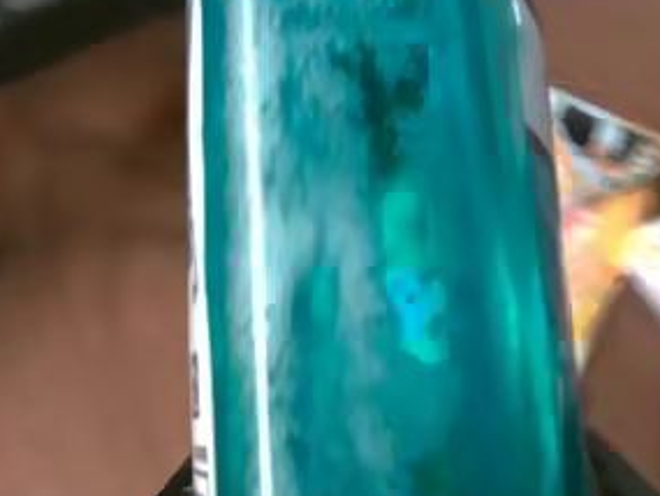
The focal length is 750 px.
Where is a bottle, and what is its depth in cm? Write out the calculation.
Location: (376, 239)
Opposite edges: (193, 245), (556, 233)
Span in pixels = √((556 − 193)² + (245 − 233)²) = 363 px
Real span ≈ 3.4 cm
Distance = focal length × real span / span in pixels = 750 × 3.4 / 363 = 7.0 cm
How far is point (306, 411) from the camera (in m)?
0.062
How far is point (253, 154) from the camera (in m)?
0.068
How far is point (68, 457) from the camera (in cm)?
30.6
